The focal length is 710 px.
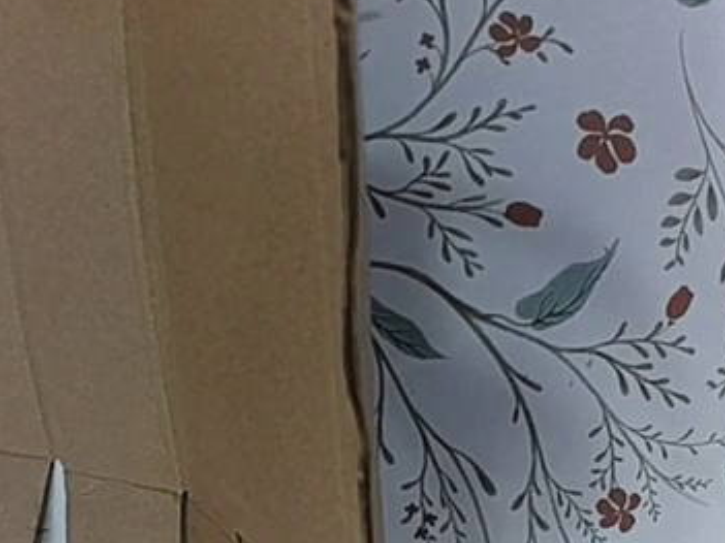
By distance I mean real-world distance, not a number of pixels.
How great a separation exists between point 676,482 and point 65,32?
0.703 feet

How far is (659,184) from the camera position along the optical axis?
17.3 centimetres

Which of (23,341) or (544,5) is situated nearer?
(544,5)

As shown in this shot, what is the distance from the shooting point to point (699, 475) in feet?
0.601

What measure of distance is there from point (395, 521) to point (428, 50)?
13.2cm

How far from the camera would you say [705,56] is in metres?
0.166

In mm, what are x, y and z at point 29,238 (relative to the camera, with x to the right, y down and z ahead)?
(-95, -9, 186)

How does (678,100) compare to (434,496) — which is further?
(434,496)

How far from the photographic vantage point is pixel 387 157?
0.182m

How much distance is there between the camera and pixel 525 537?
0.193 meters

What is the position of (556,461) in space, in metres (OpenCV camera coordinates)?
(0.054, 0.053, 0.188)

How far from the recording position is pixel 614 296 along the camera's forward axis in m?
0.179

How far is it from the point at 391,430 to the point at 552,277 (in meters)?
0.061

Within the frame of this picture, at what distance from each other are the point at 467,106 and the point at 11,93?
0.417ft

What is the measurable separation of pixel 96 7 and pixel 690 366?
19.0cm

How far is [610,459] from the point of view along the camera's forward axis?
0.610ft

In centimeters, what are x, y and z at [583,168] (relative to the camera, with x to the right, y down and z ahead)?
(5.7, -2.7, 17.5)

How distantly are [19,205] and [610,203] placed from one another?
0.163 metres

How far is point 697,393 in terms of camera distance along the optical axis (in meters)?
0.180

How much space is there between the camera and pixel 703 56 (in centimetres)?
16.6
